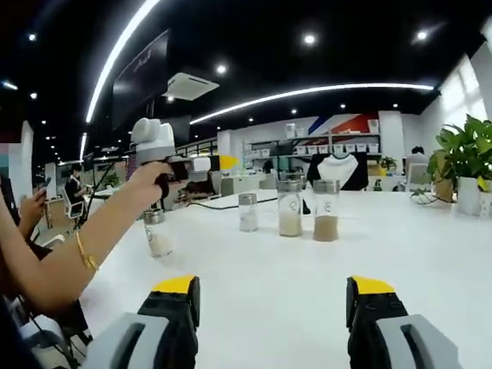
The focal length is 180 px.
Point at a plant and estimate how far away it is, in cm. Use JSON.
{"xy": [388, 162], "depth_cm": 260.0}
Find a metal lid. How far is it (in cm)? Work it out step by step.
Location: (322, 186)
Edges: (313, 187), (339, 187)
Size in pixels = 339 − 313 = 26 px
Real size ≈ 5.2 cm
Depth = focal length × real size / size in pixels = 180 × 5.2 / 26 = 36.0 cm
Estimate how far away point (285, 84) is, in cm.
363.1
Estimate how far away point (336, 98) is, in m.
4.351
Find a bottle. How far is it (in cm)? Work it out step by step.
Location: (289, 190)
Edges: (278, 208), (301, 208)
Size in pixels = 301 − 278 = 23 px
Real size ≈ 4.9 cm
Depth = focal length × real size / size in pixels = 180 × 4.9 / 23 = 38.3 cm
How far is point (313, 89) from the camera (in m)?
3.359
